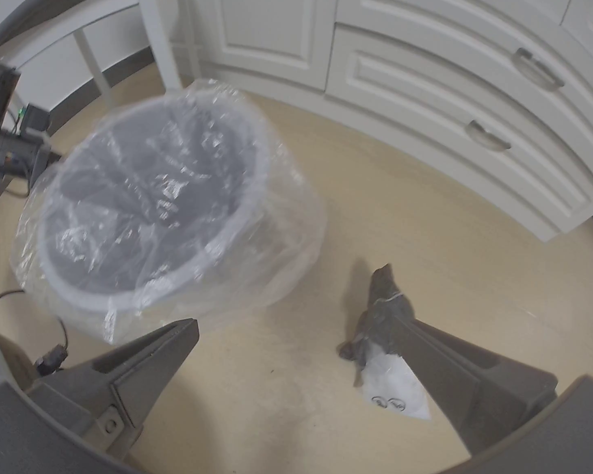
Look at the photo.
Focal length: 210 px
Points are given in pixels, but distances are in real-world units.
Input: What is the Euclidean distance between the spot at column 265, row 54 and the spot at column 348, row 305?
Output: 25.1 inches
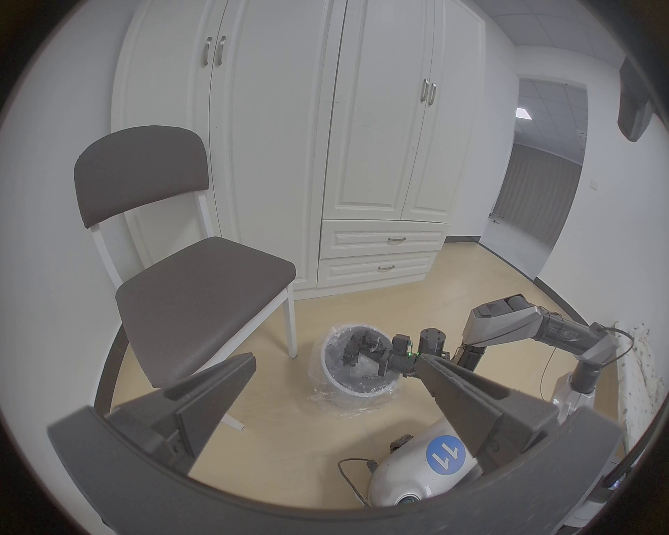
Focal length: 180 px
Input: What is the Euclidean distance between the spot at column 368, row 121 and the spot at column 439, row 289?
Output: 43.7 inches
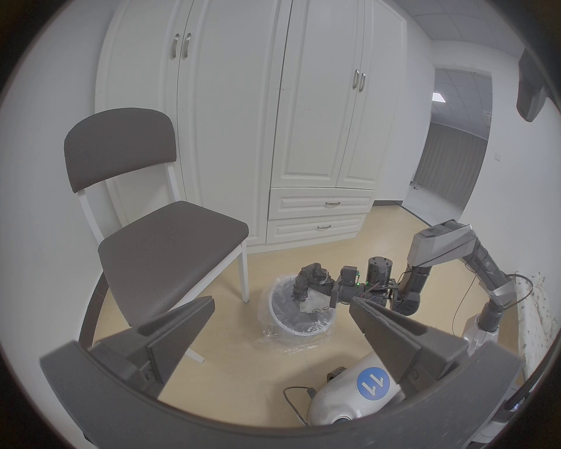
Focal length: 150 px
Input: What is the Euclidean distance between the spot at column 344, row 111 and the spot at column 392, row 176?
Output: 66.1 inches
